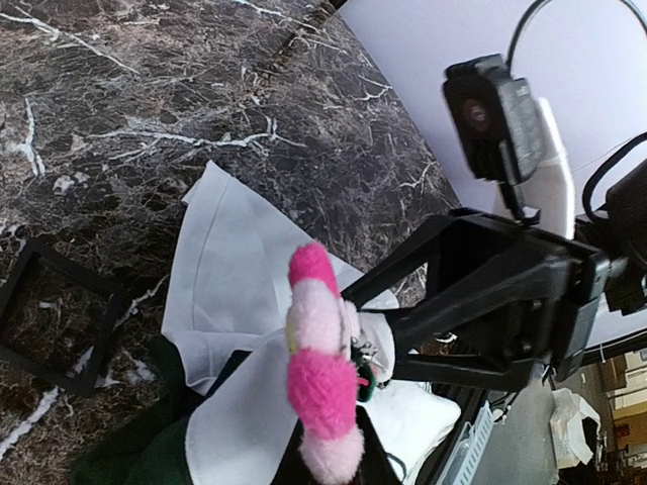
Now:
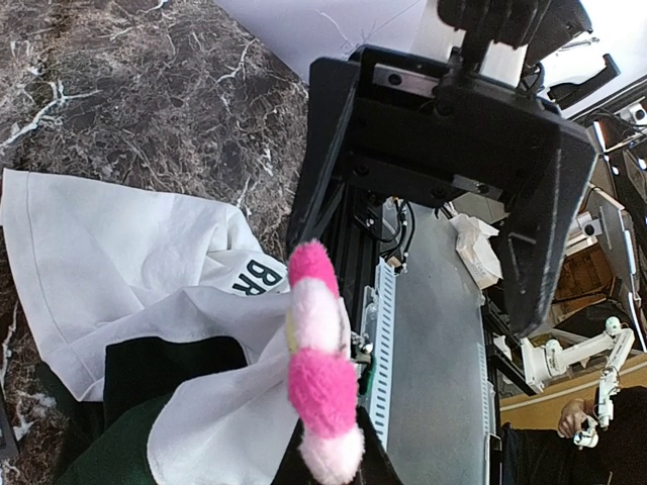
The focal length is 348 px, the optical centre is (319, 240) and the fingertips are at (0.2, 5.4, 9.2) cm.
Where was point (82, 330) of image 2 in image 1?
[215, 327]
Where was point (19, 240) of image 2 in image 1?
[197, 224]
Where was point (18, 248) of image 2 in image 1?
[193, 230]
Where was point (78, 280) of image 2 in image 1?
[234, 285]
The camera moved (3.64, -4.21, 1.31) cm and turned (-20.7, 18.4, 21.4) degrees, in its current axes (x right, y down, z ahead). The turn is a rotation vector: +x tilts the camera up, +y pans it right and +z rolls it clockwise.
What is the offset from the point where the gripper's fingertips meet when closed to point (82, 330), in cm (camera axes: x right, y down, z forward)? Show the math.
In image 1: (215, 327)
Lens distortion: too large to triangulate
Depth by eye ~ 19.4 cm
Right of the camera ~ -16.2 cm
Down from the camera ~ 6.2 cm
Offset = (right, down, depth) - fingertips = (-16.2, 6.2, 19.4) - (0.2, 5.4, 9.2) = (-16.4, 0.8, 10.2) cm
If I closed now, would that point be between the fingertips? no
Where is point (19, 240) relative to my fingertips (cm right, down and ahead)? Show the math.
In image 1: (197, 224)
Lens distortion: large, but it has little effect on this depth
Corrected for the turn = (197, 224) rotated by (20.7, -18.4, -21.4) degrees = (13, 161)
Parallax in y = 161 - 240 = -79 px
Pixels from centre = 161 - 240 = -79 px
Depth = (focal length * move down - pixels from centre * move ahead) / parallax = (348 * (-4.21) - (-79) * 1.31) / (-79) = (-1465.08 - (-103.49)) / (-79) = -1361.59 / (-79) = 17.2 cm
Right of the camera ~ -20.1 cm
Down from the camera ~ 0.1 cm
Offset = (right, down, depth) - fingertips = (-20.1, 0.1, 17.2) - (0.2, 5.4, 9.2) = (-20.3, -5.3, 8.0) cm
If I closed now, would that point be between the fingertips? no
